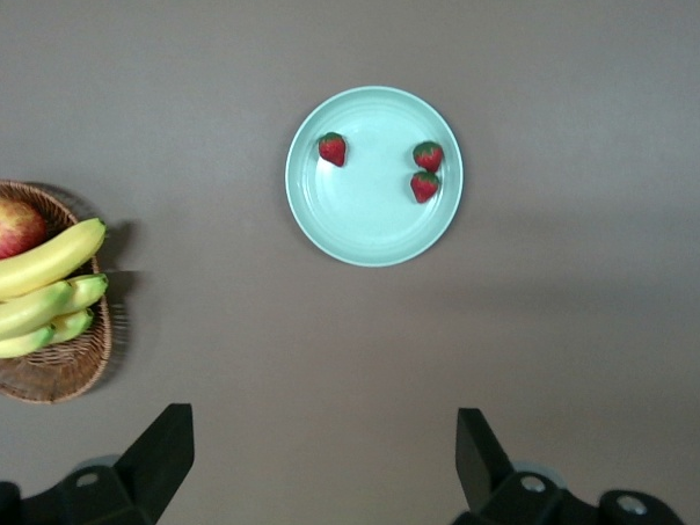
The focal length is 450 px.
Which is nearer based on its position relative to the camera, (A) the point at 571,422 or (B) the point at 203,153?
(B) the point at 203,153

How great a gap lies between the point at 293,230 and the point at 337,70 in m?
0.19

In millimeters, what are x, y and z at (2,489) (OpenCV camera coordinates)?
(-77, 51, 100)

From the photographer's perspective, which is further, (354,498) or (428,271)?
(354,498)

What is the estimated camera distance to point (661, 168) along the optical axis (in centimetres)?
51.1

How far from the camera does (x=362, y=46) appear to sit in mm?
500

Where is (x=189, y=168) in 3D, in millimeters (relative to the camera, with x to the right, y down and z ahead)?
(-191, -111, 534)

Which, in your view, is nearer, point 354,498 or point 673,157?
point 673,157

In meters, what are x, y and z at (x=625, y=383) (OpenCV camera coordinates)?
(0.349, 0.153, 0.563)

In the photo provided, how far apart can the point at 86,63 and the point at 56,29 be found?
0.154ft

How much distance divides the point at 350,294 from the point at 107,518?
1.554 feet

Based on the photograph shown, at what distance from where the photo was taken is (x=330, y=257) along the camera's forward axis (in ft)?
1.80

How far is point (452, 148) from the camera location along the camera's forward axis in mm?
503

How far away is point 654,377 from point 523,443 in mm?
184

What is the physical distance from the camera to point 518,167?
519 millimetres

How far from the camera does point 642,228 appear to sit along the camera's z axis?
525 mm

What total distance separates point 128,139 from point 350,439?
1.532 feet

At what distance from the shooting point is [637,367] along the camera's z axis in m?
0.56

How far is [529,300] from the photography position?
54.8cm

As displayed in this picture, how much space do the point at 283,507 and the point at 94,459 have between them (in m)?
0.27

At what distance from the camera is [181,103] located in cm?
52.0
